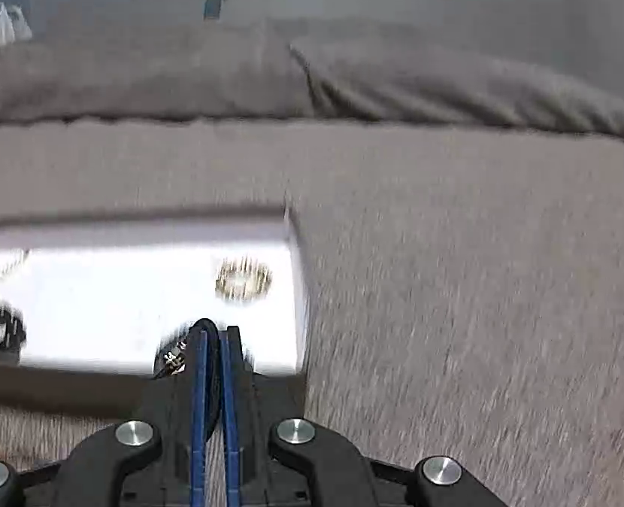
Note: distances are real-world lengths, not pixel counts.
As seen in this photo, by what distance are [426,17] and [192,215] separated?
2.22 metres

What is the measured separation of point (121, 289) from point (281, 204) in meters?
0.14

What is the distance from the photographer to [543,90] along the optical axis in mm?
740

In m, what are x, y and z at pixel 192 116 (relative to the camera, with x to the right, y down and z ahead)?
(-0.205, -0.241, 0.767)

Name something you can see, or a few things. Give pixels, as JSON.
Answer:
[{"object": "black cord bracelet", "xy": [174, 355]}, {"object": "tray", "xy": [294, 265]}]

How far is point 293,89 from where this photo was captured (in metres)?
0.76

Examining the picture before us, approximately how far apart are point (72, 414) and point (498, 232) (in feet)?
1.22

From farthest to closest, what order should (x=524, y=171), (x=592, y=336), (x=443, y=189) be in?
1. (x=524, y=171)
2. (x=443, y=189)
3. (x=592, y=336)

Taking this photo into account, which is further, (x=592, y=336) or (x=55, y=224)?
(x=55, y=224)

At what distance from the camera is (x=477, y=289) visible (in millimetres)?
324

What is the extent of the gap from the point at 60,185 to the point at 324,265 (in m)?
0.37

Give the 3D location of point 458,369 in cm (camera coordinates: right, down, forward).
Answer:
(8.6, 6.6, 25.2)

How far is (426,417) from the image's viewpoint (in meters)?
0.22

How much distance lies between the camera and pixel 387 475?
0.08 metres

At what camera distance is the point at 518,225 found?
0.42 m

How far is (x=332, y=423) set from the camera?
0.22 metres

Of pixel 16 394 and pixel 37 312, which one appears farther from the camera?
pixel 37 312

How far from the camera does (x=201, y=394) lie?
0.305 feet
